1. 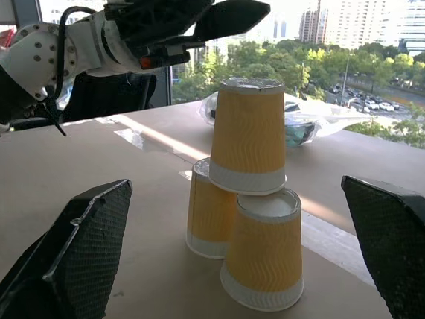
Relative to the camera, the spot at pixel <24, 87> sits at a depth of two hundred seventy-five millimetres.
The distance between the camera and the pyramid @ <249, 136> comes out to two hundred twenty-three millimetres.
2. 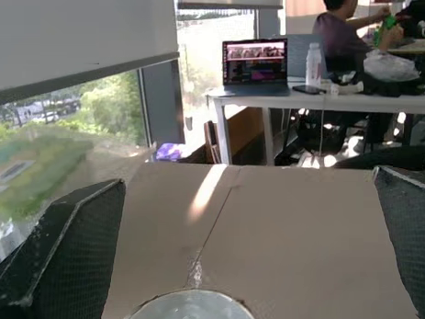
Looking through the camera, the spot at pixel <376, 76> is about one thousand three hundred eighty-six millimetres away.
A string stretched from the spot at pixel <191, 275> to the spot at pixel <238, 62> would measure one thousand two hundred ninety-three millimetres.
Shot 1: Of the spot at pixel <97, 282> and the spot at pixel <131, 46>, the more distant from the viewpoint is the spot at pixel <131, 46>.
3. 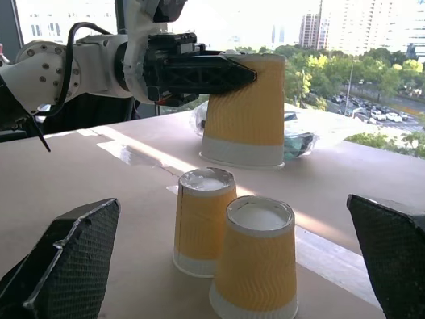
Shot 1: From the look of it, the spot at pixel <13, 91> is two hundred seventy-two millimetres from the camera.
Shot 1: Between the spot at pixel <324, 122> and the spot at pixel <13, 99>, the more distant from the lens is the spot at pixel <324, 122>.
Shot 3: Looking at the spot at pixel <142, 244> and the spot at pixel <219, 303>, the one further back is the spot at pixel <142, 244>.
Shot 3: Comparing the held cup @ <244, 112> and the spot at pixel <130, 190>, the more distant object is the spot at pixel <130, 190>.
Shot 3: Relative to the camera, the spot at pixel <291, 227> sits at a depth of two hundred thirty-four millimetres.
